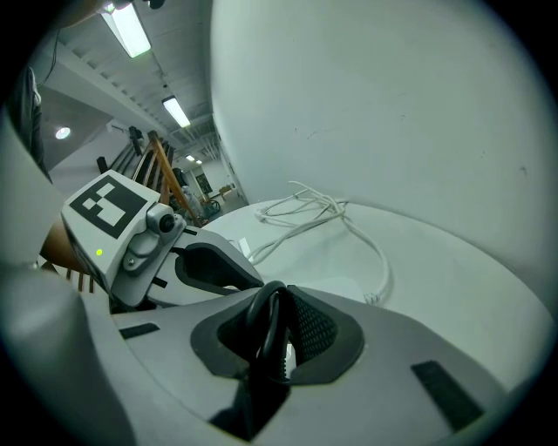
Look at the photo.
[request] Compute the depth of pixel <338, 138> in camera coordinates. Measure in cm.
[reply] Depth: 26.0cm.
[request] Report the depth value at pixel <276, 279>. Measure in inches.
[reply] Maybe 7.6in.
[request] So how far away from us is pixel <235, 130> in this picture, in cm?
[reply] About 107.7cm.
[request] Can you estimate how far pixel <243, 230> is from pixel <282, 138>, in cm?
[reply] roughly 39.0cm
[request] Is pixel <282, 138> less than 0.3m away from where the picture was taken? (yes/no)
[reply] no
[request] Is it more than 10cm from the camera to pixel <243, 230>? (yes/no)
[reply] yes
